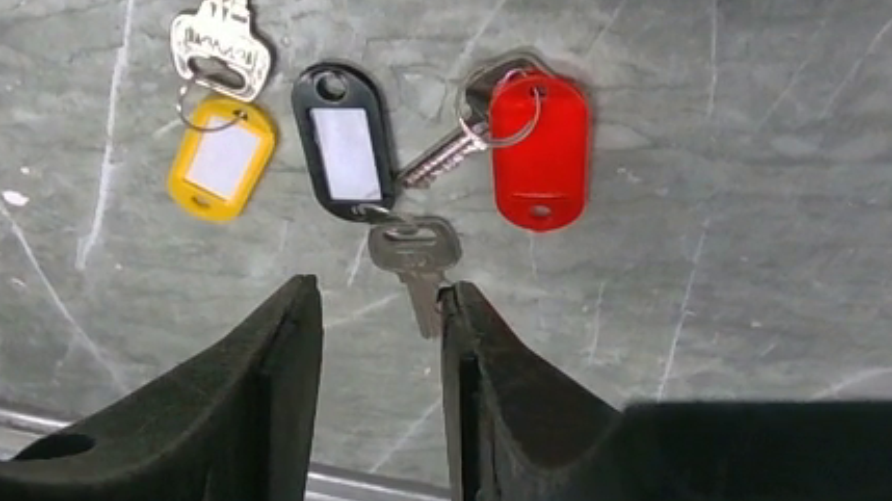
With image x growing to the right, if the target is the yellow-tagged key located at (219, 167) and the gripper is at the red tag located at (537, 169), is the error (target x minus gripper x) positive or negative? Negative
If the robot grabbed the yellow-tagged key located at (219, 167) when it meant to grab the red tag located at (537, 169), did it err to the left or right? Left
